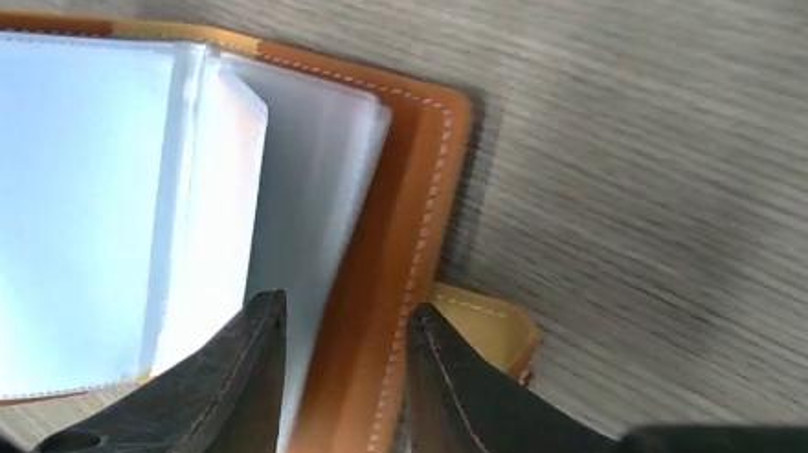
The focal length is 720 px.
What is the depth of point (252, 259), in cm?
16.6
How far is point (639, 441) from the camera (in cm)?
3.8
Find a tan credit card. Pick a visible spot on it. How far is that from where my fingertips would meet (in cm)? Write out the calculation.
Where the fingertips would meet: at (341, 315), depth: about 14.9 cm
Tan credit card: at (496, 331), depth: about 14.8 cm
Ahead = object depth - fingertip depth = 14.8 - 14.9 = -0.1 cm
Right of the fingertips: about 3.2 cm
Down from the fingertips: about 0.3 cm
Distance = sqrt(ahead^2 + right^2 + down^2) = sqrt((-0.1)^2 + 3.2^2 + 0.3^2) = 3.2 cm
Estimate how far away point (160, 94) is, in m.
0.169
